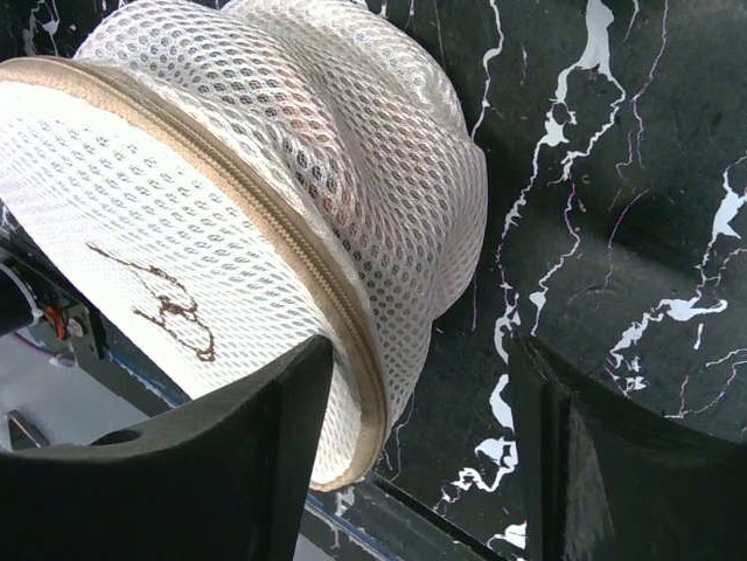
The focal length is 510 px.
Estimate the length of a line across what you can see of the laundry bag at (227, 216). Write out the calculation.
Real size: about 15.7 cm
Edge pixels: (121, 329), (402, 33)
Apparent size = sqrt((402 - 121)^2 + (329 - 33)^2) = 408 px
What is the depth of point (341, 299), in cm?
12.7
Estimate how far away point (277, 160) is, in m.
0.119
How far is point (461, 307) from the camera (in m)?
0.239
